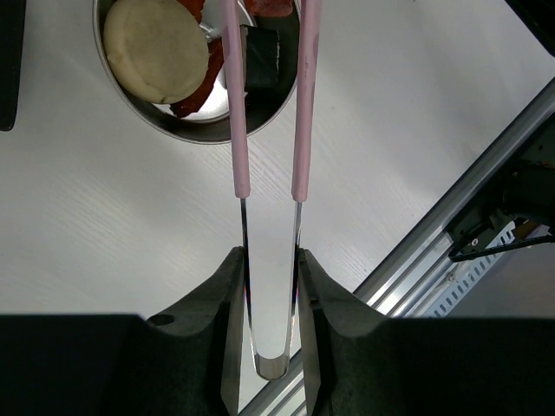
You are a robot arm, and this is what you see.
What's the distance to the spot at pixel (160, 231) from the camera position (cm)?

27.4 cm.

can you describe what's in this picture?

a pair of pink-handled metal tongs is held by a dark gripper over a pale surface, with a round metal container of assorted items at the top and metal rails at the lower right.

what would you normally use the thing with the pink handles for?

gripping and picking things up

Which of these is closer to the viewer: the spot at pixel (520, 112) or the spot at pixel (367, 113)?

The spot at pixel (367, 113).

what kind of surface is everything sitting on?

it's a plain, pale grey or whitish tabletop.

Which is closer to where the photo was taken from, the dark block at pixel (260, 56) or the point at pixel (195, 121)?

The dark block.

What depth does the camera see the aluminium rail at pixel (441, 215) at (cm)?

38.6 cm.

